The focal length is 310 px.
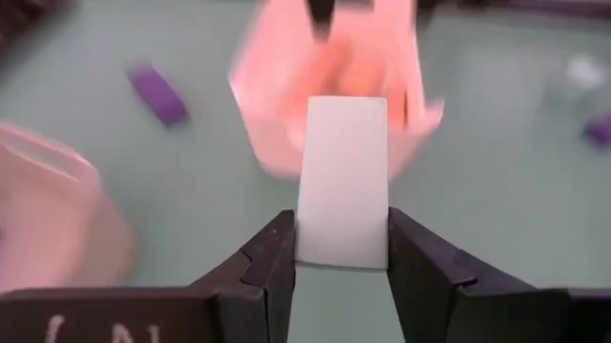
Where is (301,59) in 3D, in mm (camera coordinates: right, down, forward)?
(-4, -116, 323)

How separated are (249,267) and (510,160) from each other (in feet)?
0.93

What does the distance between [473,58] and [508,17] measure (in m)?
0.11

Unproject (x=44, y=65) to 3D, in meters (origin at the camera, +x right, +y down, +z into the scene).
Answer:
(-0.269, -0.110, 0.323)

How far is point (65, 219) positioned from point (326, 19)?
0.24 metres

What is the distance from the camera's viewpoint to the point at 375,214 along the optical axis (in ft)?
0.31

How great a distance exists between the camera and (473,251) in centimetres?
22.5

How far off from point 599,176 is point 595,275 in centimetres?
9.8

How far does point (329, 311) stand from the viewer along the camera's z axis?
0.657 feet

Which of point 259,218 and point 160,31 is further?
point 160,31

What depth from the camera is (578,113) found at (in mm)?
307

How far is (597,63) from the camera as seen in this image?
0.35m

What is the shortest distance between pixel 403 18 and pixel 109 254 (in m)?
0.31

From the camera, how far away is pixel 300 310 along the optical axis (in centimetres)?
20.0

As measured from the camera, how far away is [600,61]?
1.168 feet

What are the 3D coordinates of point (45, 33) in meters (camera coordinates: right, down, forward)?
(-0.289, -0.154, 0.350)

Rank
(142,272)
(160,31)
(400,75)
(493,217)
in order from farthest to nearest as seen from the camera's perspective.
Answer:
(160,31) → (400,75) → (493,217) → (142,272)

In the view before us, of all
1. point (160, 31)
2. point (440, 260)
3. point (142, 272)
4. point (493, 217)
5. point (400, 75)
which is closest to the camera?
point (440, 260)

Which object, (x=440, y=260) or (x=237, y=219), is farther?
(x=237, y=219)

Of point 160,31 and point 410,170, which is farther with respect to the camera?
point 160,31

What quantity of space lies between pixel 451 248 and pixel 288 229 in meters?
0.04

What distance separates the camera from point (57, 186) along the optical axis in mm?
223

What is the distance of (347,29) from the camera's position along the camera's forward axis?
1.080ft
